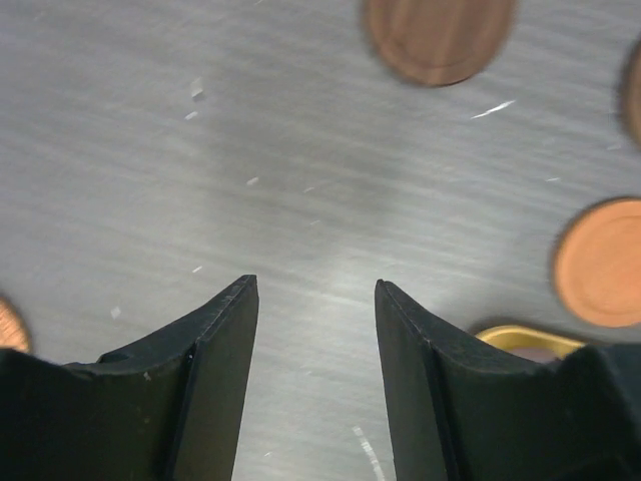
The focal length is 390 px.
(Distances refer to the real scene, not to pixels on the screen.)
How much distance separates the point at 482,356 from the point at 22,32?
1.000 feet

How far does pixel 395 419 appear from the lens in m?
0.113

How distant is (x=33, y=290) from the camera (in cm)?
27.5

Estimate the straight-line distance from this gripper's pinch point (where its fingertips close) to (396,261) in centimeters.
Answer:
13.0

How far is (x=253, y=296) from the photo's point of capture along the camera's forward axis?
0.145 metres

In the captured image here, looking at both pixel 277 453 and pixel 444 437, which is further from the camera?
pixel 277 453

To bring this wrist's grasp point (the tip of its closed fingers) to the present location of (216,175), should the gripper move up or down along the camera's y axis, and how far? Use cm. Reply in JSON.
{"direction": "up", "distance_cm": 6.0}

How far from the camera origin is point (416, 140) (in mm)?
250

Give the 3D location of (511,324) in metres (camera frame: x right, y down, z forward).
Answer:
(0.136, 0.058, 0.279)

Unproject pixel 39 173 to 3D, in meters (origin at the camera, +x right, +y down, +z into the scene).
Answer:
(-0.185, -0.045, 0.256)

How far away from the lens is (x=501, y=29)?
22.9cm

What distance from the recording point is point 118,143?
25.1 centimetres

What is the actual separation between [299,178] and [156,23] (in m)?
0.127

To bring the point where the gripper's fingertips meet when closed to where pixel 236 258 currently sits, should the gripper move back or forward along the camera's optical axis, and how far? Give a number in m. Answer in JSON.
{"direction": "forward", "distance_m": 0.119}

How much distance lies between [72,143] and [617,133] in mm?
350

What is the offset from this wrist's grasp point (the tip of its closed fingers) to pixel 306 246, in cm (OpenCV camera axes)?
(-0.7, -1.4, 11.7)

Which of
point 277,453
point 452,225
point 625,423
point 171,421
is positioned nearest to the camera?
point 625,423

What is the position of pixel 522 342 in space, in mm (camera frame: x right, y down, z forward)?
(142, 70, 274)

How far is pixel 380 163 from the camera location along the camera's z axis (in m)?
0.253

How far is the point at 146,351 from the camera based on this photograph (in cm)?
7.7

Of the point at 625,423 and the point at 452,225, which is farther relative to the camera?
the point at 452,225

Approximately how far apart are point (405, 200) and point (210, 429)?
200mm

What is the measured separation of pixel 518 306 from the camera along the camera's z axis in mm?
276

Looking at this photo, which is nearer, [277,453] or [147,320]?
[147,320]

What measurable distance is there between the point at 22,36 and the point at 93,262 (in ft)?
0.474

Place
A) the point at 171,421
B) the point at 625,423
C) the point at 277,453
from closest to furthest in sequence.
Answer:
the point at 625,423 → the point at 171,421 → the point at 277,453

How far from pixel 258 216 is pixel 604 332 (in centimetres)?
26.0
